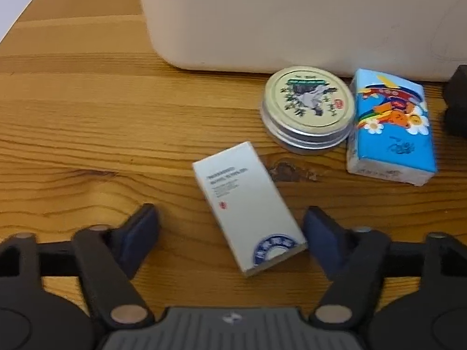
true width of the round tin ... 0.049 metres
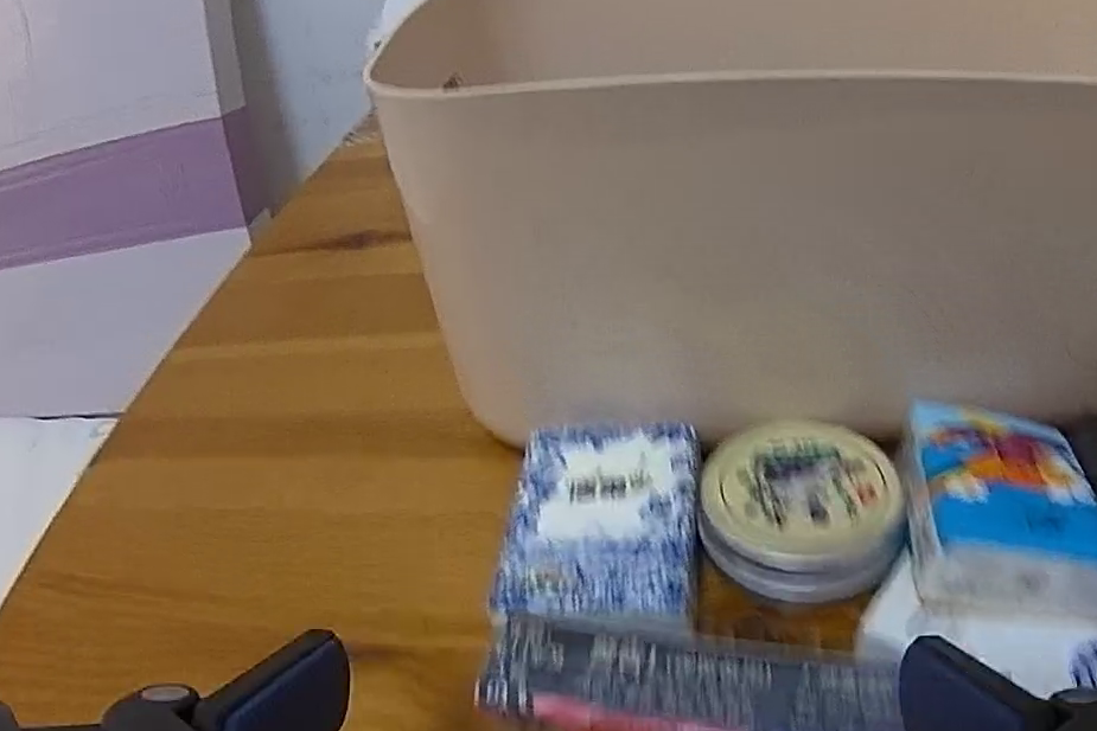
true width of the blue-white patterned box ... 0.046 metres
